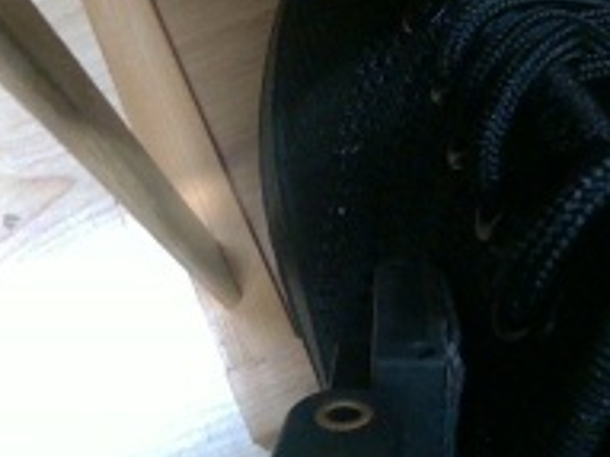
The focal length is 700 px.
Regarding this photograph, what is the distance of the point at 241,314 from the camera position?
0.608 ft

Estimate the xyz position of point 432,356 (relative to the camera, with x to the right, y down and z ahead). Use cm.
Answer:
(1.5, 1.5, 8.0)

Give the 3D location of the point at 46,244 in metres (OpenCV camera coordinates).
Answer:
(-0.074, 0.005, 0.214)

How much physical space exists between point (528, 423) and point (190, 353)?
13.0 cm

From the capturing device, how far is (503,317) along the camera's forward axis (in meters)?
0.084

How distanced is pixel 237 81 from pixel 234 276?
0.210ft

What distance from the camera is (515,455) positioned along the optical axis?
0.255 ft

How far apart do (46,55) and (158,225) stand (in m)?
0.050

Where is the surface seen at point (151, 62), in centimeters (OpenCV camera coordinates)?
(-4.5, -5.0, 22.4)

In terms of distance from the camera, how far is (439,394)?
0.078 m

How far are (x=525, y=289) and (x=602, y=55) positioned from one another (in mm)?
36

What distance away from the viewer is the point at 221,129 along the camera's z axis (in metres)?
0.213

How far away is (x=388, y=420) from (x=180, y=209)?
95mm

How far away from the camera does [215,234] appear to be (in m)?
0.196

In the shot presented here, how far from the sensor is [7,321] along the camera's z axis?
8.13 inches

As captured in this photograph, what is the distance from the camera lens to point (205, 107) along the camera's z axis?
0.217m

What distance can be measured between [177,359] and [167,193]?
62 millimetres

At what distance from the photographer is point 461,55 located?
0.106 metres
